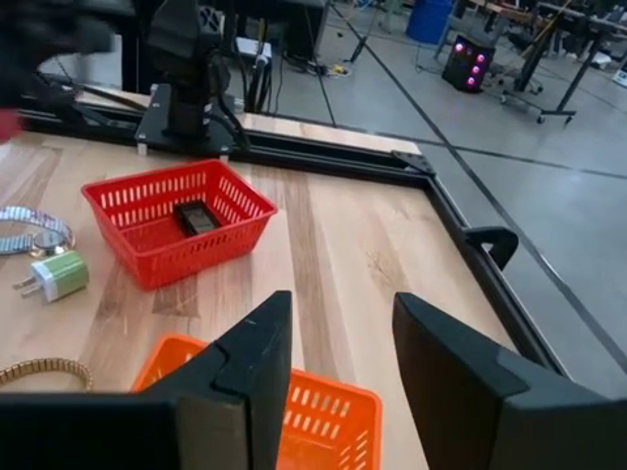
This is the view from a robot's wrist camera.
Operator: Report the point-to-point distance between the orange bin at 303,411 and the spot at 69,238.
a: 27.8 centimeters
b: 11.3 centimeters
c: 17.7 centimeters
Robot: a
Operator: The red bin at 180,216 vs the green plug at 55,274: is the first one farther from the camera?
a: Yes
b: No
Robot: a
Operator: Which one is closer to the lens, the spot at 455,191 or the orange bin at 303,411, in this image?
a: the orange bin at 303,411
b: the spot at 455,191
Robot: a
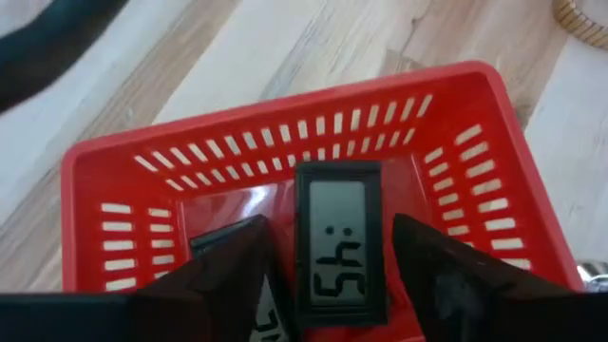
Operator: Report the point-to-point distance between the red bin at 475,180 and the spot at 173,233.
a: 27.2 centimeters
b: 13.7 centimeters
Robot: b
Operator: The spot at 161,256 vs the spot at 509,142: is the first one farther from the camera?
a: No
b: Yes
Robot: b
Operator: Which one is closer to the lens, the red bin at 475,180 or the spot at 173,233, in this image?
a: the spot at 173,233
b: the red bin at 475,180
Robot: b
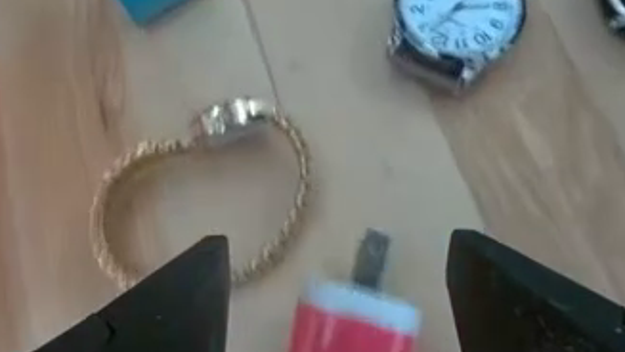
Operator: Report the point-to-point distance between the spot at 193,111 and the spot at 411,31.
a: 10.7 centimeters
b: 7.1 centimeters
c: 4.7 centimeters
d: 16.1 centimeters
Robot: b
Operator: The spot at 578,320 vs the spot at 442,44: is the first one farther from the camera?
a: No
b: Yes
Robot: a
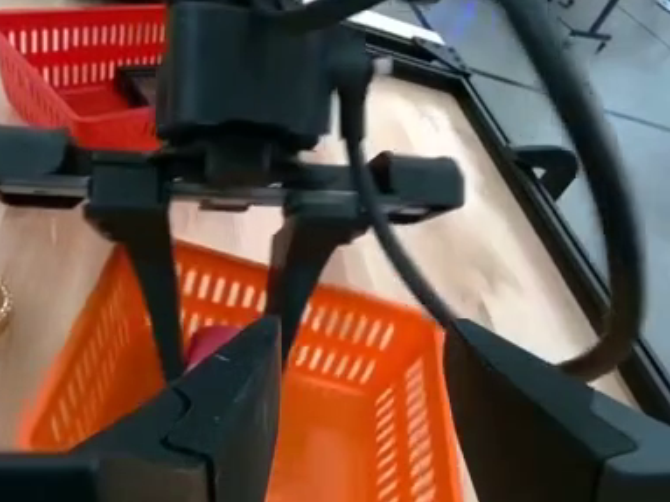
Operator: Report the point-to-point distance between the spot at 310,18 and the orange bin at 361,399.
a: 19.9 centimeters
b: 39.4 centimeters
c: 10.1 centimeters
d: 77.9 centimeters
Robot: a
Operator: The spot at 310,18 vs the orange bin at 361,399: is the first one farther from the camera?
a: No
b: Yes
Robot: a
